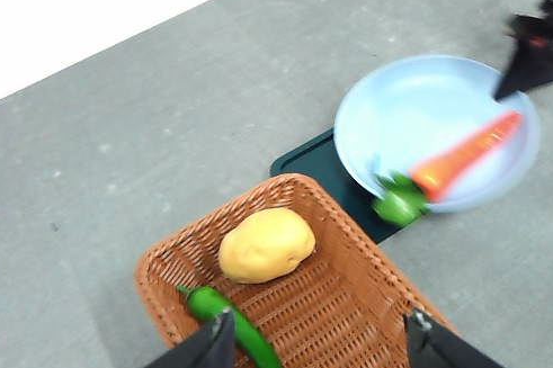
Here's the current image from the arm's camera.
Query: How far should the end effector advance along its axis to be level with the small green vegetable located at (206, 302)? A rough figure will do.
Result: 30 cm.
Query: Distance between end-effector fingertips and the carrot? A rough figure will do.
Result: 44 cm.
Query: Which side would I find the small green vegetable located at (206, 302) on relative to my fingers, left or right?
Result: Left.
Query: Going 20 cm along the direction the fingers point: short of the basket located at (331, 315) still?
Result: Yes.
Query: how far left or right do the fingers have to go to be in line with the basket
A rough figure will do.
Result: Right: 1 cm.
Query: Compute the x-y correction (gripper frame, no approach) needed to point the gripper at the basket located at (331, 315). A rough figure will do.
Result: Right: 1 cm, down: 18 cm.
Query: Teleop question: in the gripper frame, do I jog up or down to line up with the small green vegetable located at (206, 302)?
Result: Down.
